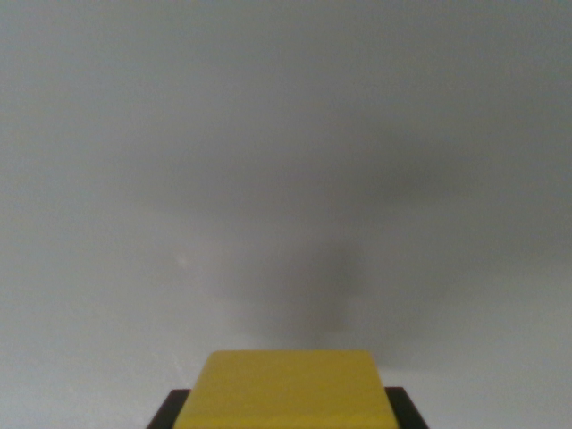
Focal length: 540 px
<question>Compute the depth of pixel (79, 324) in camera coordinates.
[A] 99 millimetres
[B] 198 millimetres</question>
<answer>B</answer>
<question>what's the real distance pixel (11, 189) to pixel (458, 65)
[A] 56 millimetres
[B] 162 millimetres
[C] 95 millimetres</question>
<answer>B</answer>
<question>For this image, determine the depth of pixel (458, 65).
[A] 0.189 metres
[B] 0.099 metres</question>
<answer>A</answer>
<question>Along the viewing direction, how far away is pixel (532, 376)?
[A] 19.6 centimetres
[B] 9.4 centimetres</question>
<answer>A</answer>
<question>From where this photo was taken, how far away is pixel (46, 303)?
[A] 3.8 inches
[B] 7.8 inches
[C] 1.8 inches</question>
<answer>B</answer>
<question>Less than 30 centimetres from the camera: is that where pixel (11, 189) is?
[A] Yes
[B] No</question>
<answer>A</answer>
